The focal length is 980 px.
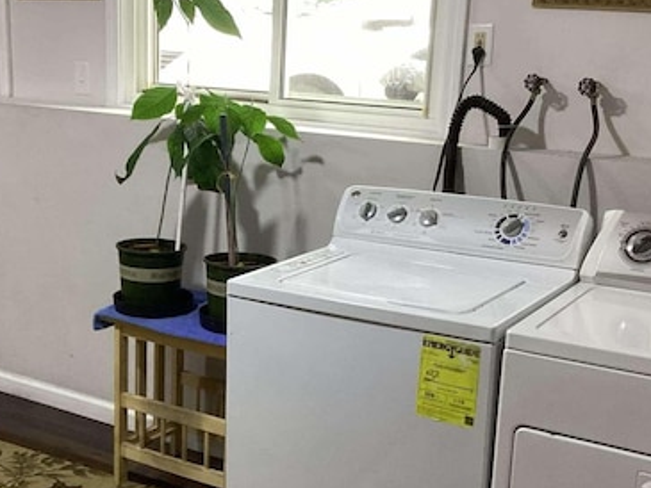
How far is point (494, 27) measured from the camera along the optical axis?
2.66 meters

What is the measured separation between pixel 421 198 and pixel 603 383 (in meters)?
0.85

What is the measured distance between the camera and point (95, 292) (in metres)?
3.34

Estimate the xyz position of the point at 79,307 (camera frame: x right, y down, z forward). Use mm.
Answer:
(-866, 222, 3383)

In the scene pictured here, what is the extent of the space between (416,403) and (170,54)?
182 centimetres

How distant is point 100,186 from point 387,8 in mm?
1104

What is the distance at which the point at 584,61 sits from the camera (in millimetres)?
2577

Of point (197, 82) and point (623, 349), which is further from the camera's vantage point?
point (197, 82)

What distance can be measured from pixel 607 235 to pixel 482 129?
21.9 inches

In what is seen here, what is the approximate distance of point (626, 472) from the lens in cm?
179

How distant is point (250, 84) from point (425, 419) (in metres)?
1.58

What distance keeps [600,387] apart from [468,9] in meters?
1.27

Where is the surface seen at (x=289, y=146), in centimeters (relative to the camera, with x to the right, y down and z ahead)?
(-11, -28, 289)

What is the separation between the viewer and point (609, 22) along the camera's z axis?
2.54m

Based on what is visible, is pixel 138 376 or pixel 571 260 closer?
pixel 571 260

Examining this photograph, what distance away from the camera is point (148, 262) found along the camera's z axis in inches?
109

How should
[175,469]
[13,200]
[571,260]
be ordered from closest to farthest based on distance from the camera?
[571,260]
[175,469]
[13,200]

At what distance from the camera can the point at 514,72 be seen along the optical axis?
8.72ft

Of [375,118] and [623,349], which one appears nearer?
[623,349]

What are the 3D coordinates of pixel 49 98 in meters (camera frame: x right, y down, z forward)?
(-0.99, -0.52, 3.47)

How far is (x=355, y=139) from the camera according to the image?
2.77 m

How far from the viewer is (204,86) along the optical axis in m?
3.30

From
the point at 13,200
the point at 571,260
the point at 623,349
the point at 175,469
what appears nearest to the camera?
the point at 623,349
